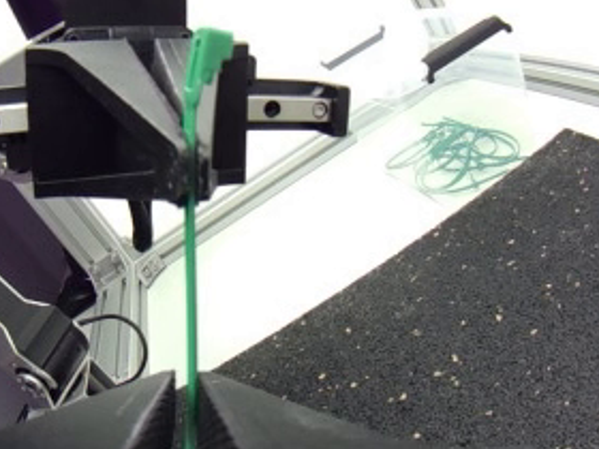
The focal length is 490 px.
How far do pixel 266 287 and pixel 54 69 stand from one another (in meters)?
0.49

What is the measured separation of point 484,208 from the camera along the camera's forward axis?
492 mm

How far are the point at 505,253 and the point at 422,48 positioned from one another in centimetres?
36.2

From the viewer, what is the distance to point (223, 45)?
84 mm

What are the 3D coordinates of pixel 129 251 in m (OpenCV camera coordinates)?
(-0.286, 0.044, 0.786)

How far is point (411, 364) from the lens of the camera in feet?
1.24

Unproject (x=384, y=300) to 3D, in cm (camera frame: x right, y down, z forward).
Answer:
(8.2, 7.1, 45.9)

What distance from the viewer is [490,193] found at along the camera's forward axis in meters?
0.50

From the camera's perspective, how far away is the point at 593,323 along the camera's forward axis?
1.029ft

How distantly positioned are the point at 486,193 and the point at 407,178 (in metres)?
0.15

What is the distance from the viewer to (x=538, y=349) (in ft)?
1.07

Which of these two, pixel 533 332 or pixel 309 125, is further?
pixel 533 332

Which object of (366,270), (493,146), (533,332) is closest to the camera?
(533,332)

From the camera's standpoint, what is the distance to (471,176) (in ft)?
1.83

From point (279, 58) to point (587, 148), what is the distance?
0.51 m

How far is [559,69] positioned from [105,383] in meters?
0.70

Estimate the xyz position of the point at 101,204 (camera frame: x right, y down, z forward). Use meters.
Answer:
(-0.332, -0.037, 0.775)

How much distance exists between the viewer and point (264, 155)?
0.83 metres

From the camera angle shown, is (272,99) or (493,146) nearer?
(272,99)

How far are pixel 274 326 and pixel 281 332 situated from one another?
0.04 metres

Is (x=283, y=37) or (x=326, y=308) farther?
(x=283, y=37)

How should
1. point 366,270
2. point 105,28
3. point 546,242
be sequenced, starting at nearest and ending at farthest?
point 105,28, point 546,242, point 366,270

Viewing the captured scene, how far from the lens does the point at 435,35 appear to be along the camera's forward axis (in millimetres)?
606
